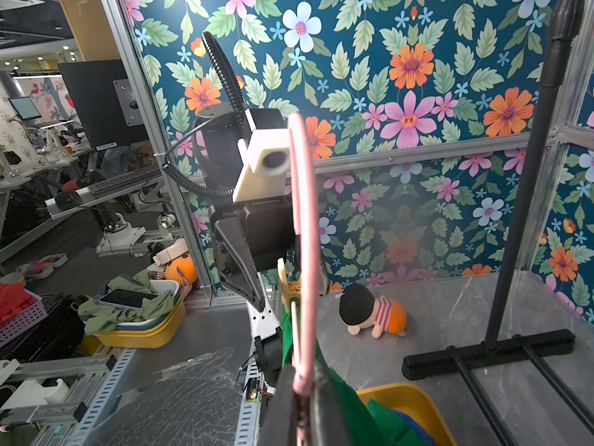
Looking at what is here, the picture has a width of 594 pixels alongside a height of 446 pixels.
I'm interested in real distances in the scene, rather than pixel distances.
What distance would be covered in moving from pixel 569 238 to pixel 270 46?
897 mm

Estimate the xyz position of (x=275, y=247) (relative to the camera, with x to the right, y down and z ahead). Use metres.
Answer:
(-0.022, 0.024, 0.299)

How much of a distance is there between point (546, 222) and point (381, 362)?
61.8cm

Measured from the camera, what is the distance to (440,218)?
0.853 metres

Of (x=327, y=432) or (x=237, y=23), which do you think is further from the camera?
(x=237, y=23)

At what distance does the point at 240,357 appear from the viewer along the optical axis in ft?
2.441

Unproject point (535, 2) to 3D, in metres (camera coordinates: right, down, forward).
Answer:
(0.515, -0.446, 0.596)

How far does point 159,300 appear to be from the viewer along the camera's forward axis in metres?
0.765

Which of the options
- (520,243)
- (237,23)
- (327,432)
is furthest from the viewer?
(237,23)

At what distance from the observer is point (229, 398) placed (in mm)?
651

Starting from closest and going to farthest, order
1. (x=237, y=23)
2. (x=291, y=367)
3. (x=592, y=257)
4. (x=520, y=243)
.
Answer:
(x=291, y=367) < (x=520, y=243) < (x=237, y=23) < (x=592, y=257)

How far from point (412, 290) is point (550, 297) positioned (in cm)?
36.1

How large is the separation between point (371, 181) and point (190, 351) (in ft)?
2.245

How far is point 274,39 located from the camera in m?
0.644

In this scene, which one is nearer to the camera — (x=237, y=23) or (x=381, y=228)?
(x=237, y=23)

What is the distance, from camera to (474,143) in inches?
28.64

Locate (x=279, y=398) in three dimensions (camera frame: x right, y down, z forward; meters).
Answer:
(-0.005, 0.046, 0.078)

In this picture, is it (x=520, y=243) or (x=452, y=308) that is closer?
(x=520, y=243)

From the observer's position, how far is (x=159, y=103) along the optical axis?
2.302ft

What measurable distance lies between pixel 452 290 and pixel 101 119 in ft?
3.696

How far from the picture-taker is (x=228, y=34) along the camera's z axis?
639 millimetres

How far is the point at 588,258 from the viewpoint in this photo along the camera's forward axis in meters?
0.691

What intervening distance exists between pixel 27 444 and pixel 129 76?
0.848m
